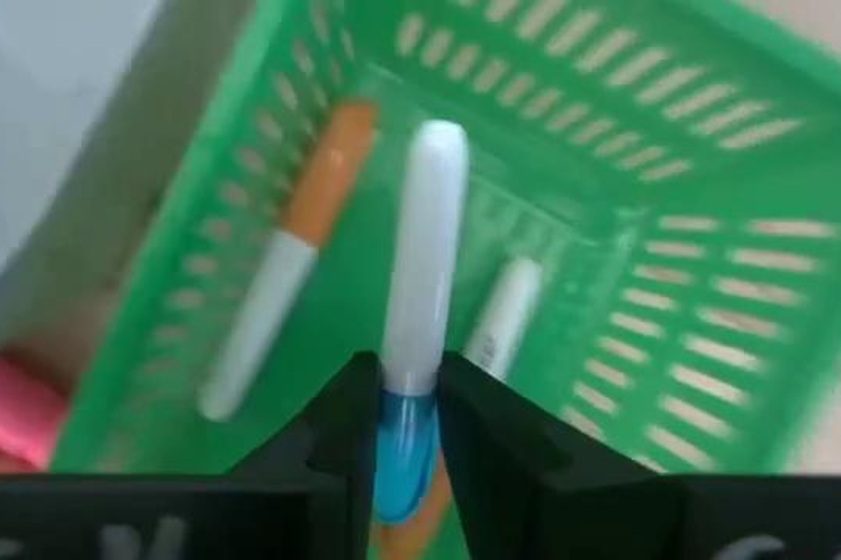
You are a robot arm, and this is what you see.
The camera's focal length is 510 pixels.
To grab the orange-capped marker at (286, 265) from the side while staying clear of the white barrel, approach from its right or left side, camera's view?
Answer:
left
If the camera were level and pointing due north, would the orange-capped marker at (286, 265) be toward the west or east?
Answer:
west
